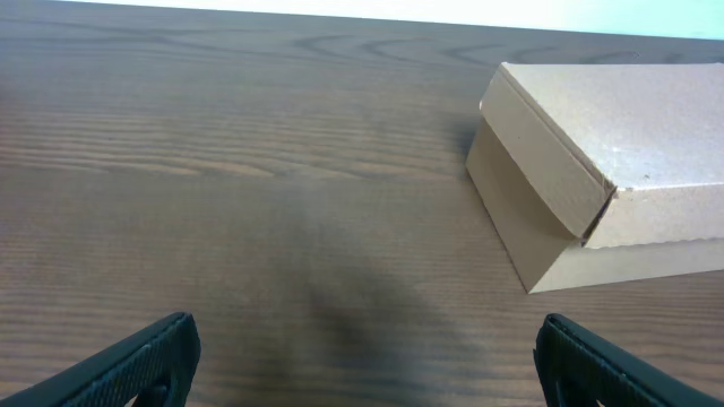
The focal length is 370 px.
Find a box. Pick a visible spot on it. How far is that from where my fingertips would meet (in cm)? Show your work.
Where the fingertips would meet: pixel (360, 334), depth ≈ 9.5 cm
Box: pixel (596, 156), depth ≈ 19.4 cm
Forward = object depth − fingertip depth = 19.4 − 9.5 = 9.9 cm
Right of the fingertips ≈ 12.4 cm
Down from the fingertips ≈ -5.9 cm
Total distance = √(forward² + right² + down²) = √(9.9² + 12.4² + (-5.9)²) = 16.9 cm
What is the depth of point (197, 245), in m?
0.263
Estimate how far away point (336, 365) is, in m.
0.215
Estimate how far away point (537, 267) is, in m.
0.241
